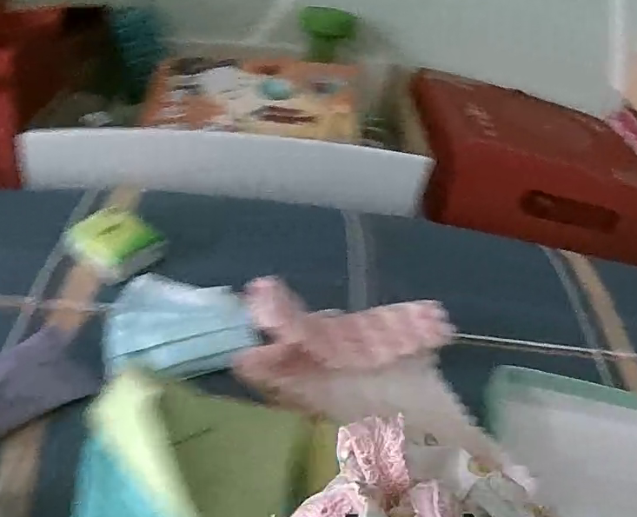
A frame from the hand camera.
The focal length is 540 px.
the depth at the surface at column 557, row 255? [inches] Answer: Somewhere near 19.6 inches.
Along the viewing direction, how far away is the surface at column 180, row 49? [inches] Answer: Its depth is about 28.6 inches.
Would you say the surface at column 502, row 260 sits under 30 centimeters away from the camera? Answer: no
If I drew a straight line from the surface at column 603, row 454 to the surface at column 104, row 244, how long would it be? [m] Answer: About 0.380 meters, straight-line.
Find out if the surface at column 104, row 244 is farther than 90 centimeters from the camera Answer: no
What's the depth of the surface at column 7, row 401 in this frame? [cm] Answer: The camera is 25.7 centimeters from the surface at column 7, row 401.
